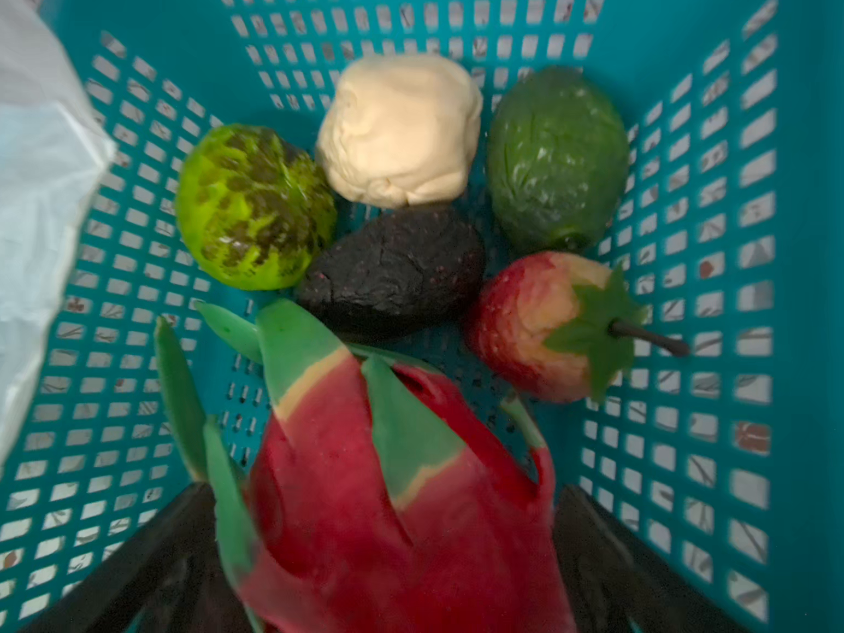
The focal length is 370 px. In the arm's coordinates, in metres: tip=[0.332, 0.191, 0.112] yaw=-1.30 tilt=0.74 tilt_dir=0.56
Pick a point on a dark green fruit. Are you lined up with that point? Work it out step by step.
Dark green fruit: pixel (559, 151)
Spot straight below the gripper: (384, 502)
Gap right in the picture ≈ 0.060 m
Gap up in the picture ≈ 0.108 m
Picture right, in the arm's axes = (cos(yaw), sin(yaw)) = (cos(-1.30), sin(-1.30)) = (0.267, -0.964)
Picture up, in the arm's axes = (-sin(yaw), cos(yaw)) = (0.964, 0.267)
Move = gap right × picture right + gap up × picture up = 0.060 × (0.267, -0.964) + 0.108 × (0.964, 0.267) = (0.120, -0.029) m
New position = tip + move = (0.332, 0.191) + (0.120, -0.029) = (0.452, 0.162) m
Distance to move = √(0.120² + (-0.029)²) = 0.123 m
Lined up (within 0.02 m)? 0.123 ≥ 0.02, so no
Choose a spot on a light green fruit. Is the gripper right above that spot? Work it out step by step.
Light green fruit: pixel (256, 199)
Spot straight below the gripper: (384, 502)
Gap right in the picture ≈ -0.061 m
Gap up in the picture ≈ 0.101 m
Picture right, in the arm's axes = (cos(yaw), sin(yaw)) = (cos(-1.30), sin(-1.30)) = (0.267, -0.964)
Picture up, in the arm's axes = (-sin(yaw), cos(yaw)) = (0.964, 0.267)
Move = gap right × picture right + gap up × picture up = -0.061 × (0.267, -0.964) + 0.101 × (0.964, 0.267) = (0.081, 0.086) m
New position = tip + move = (0.332, 0.191) + (0.081, 0.086) = (0.413, 0.277) m
Distance to move = √(0.081² + 0.086²) = 0.118 m
Lined up (within 0.02 m)? 0.118 ≥ 0.02, so no
